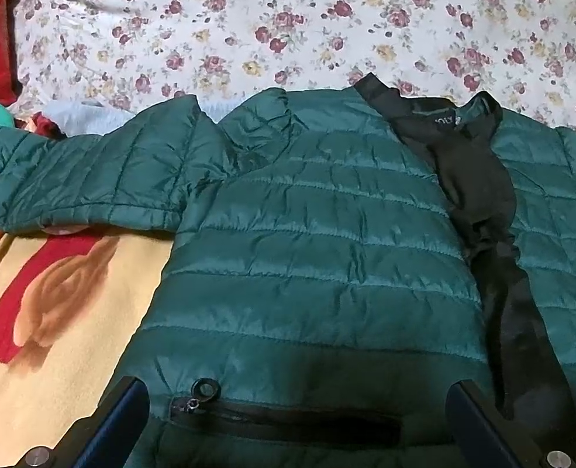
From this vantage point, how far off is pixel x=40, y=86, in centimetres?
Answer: 50.5
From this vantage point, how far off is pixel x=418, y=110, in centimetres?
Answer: 37.4
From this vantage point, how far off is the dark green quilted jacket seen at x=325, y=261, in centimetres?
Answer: 23.5
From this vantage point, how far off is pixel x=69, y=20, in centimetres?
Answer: 48.6
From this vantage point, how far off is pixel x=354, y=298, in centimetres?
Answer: 21.0
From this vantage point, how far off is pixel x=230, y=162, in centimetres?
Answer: 29.4
